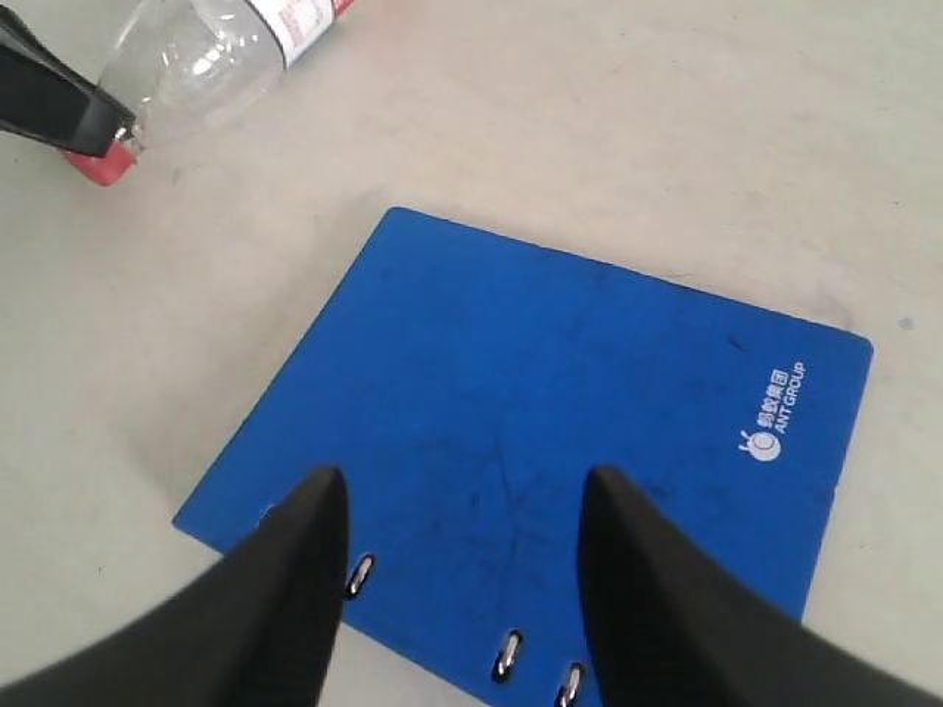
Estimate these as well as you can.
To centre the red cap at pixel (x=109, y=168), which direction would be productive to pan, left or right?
Left.
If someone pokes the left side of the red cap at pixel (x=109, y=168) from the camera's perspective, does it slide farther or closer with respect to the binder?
Closer.
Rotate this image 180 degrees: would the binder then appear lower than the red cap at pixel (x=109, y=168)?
No.
